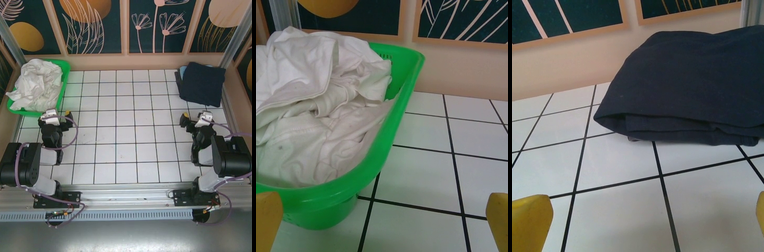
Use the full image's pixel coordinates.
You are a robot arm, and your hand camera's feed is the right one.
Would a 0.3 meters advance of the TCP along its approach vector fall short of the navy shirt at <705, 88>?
No
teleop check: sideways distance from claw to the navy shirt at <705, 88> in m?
Right 0.064 meters
